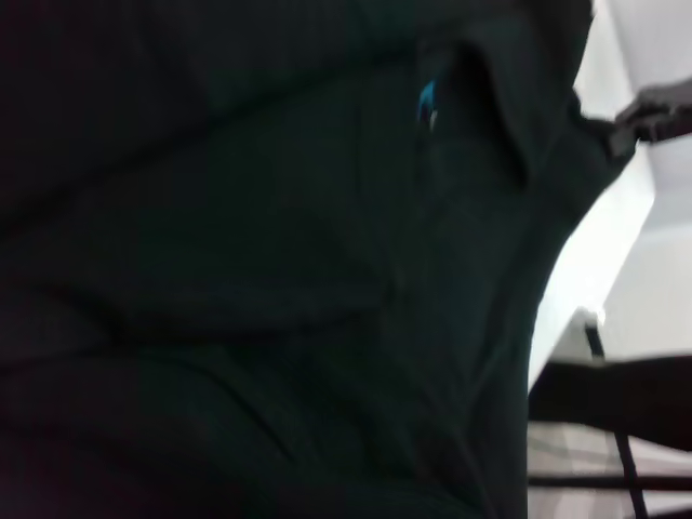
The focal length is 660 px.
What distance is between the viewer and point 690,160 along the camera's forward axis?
31.43 inches

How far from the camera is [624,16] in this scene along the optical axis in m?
0.786

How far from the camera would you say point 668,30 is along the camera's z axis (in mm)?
767

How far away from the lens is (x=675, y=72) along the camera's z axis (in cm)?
77.6

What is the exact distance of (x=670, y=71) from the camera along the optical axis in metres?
0.778

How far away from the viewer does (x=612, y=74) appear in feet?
2.368

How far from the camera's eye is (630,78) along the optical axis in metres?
0.800

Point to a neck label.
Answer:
(426, 102)

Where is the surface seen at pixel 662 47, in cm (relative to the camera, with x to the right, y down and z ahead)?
(37.8, -25.3, 77.6)

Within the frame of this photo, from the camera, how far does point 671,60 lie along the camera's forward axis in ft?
2.543

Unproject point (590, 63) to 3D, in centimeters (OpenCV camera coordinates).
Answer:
(24.5, -19.5, 64.7)

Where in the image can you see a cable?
(629, 467)
